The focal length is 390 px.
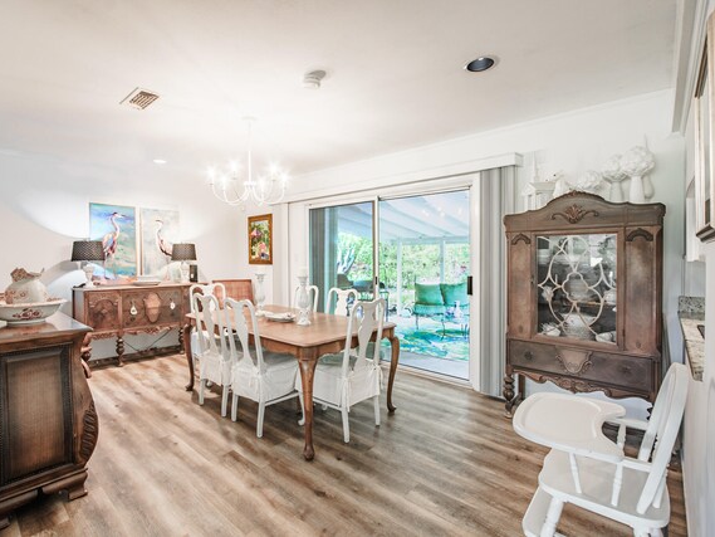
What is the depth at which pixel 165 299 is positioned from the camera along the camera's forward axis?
4.87 m

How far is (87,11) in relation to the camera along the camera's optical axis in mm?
1826

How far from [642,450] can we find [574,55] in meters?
2.12

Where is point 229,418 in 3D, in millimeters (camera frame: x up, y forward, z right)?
(-1202, 3115, -1032)

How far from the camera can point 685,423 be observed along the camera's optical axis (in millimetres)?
2278

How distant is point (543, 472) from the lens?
1574 mm

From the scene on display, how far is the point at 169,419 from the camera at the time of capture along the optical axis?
10.1ft

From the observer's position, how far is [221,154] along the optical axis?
4389 mm

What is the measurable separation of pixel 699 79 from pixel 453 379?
10.3 ft

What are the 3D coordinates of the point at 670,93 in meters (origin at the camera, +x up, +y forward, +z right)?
(1.21, 2.70, 2.16)

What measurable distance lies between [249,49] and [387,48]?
779 millimetres

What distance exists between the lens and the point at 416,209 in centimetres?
467

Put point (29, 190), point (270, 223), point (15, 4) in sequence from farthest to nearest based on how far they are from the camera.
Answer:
point (270, 223), point (29, 190), point (15, 4)

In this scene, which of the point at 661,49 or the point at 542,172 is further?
the point at 542,172

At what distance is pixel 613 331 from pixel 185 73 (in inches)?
131

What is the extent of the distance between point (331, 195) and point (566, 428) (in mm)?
4025

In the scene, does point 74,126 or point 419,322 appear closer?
point 74,126

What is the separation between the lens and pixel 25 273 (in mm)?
2158

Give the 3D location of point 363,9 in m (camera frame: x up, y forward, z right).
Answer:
(1.23, 1.85, 0.03)

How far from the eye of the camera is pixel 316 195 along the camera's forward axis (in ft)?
17.0

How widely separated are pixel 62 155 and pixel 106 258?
49.1 inches

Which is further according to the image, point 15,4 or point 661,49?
point 661,49

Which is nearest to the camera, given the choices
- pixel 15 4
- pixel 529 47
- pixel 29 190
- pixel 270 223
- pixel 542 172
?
pixel 15 4
